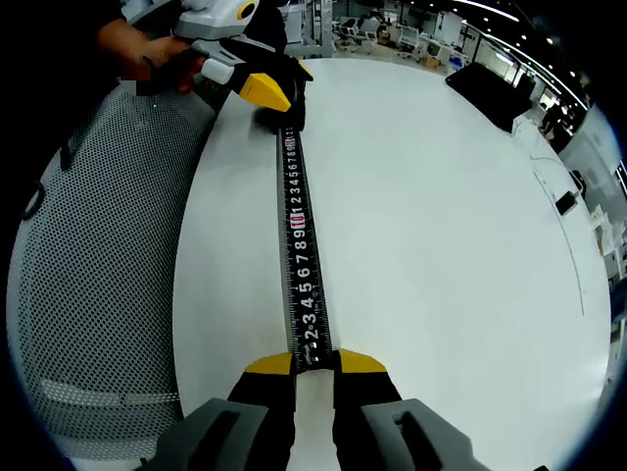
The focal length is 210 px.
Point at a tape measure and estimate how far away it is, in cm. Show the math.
Pixel: (304, 289)
Edge pixels: (281, 251), (317, 246)
Apparent size = √((317 − 281)² + (251 − 246)²) = 36 px
Actual size ≈ 2.3 cm
Depth = focal length × actual size ÷ apparent size = 210 × 2.3 ÷ 36 = 13.4 cm
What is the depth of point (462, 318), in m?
0.129
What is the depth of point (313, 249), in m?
0.134
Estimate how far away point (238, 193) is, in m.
0.178
